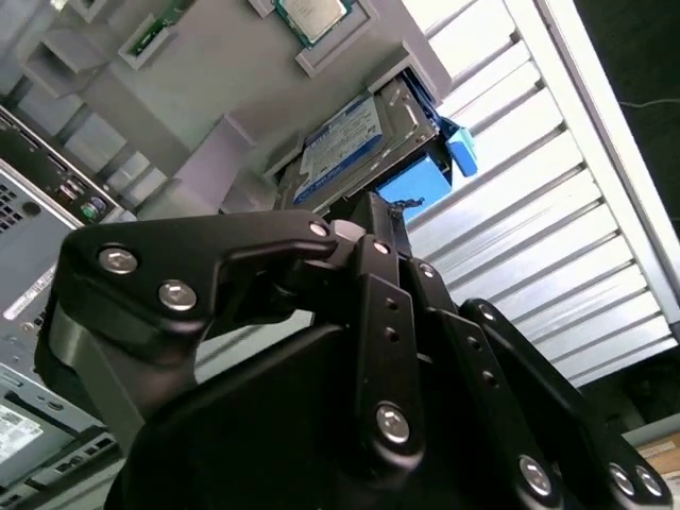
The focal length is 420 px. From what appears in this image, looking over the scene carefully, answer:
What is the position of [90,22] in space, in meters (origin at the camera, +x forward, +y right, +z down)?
(0.260, -0.155, -0.144)

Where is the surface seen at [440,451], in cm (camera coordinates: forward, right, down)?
(7.3, 1.8, 3.5)

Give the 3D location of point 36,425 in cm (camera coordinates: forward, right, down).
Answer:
(27.1, -19.7, 11.3)

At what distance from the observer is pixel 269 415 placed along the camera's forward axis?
0.217ft

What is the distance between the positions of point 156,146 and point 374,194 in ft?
0.77

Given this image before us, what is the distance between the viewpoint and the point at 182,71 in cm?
29.6

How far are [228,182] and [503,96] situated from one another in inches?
8.22

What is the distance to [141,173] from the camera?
346 mm

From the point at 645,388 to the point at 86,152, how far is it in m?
1.99

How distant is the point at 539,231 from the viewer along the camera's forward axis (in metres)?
0.37

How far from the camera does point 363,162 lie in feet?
0.64

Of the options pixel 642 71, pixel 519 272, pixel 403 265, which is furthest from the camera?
pixel 642 71

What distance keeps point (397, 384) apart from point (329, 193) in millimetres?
132

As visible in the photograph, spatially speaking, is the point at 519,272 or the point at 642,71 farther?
the point at 642,71

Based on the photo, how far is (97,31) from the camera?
28.2 cm

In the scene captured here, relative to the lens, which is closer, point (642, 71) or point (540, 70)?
point (540, 70)

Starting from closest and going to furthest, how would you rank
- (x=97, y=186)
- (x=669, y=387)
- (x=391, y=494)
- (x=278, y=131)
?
(x=391, y=494) < (x=278, y=131) < (x=97, y=186) < (x=669, y=387)

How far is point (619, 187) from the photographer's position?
0.34m

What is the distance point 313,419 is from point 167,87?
0.987ft

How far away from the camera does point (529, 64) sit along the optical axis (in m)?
0.30

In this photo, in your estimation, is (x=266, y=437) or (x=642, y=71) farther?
(x=642, y=71)

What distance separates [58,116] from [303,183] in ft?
0.73

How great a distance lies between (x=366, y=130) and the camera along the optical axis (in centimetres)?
22.8
